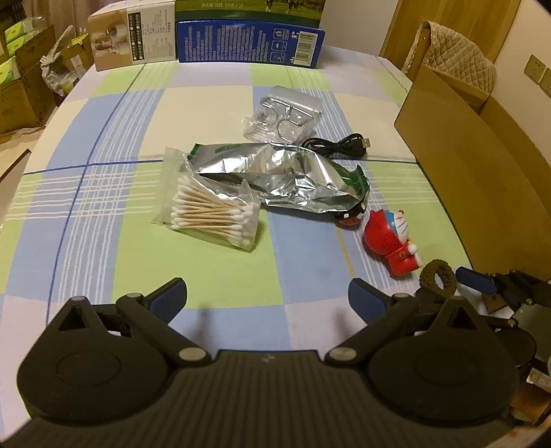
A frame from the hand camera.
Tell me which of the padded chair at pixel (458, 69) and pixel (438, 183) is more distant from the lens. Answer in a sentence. Looking at the padded chair at pixel (458, 69) and pixel (438, 183), the one further back is the padded chair at pixel (458, 69).
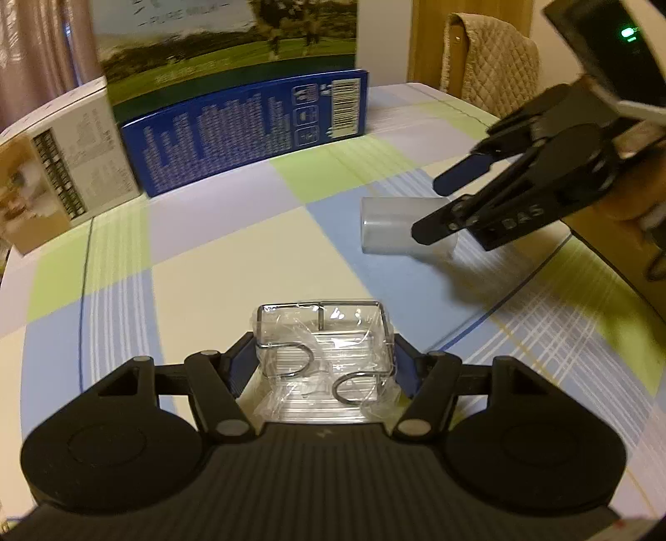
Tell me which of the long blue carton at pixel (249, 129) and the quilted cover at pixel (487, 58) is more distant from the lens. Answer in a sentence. Looking at the long blue carton at pixel (249, 129) and the quilted cover at pixel (487, 58), the one further back is the quilted cover.
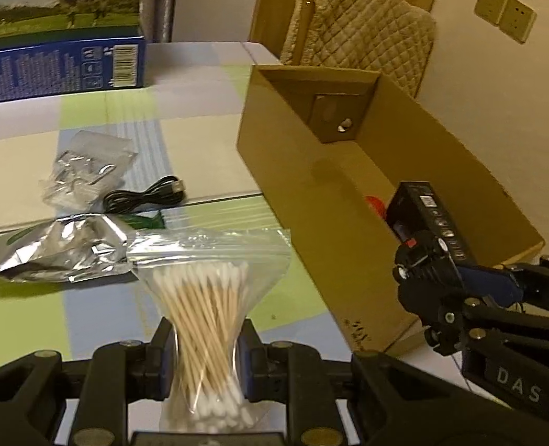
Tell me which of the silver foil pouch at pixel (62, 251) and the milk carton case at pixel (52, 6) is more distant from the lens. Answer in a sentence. Looking at the silver foil pouch at pixel (62, 251) and the milk carton case at pixel (52, 6), the one further back is the milk carton case.
